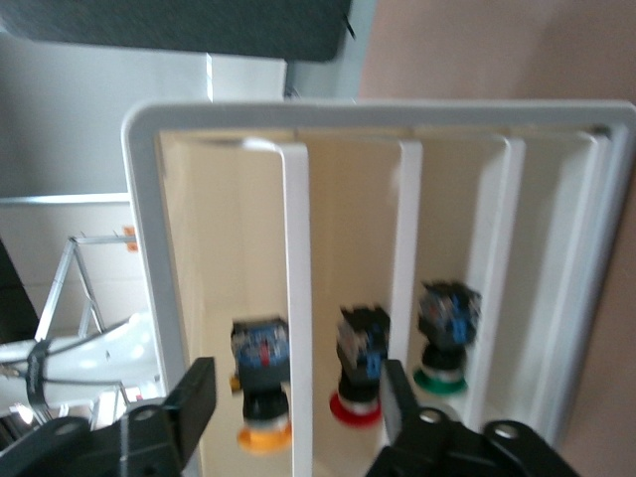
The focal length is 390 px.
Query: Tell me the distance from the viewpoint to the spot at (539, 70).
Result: 31.1 cm, roughly.
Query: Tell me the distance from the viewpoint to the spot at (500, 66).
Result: 35.0 cm, roughly.
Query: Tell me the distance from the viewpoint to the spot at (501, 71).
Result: 34.9 cm, roughly.
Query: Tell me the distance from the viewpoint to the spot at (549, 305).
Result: 28.7 cm, roughly.
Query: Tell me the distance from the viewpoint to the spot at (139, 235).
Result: 16.8 cm, roughly.
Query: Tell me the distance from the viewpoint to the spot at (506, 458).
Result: 9.4 cm, roughly.
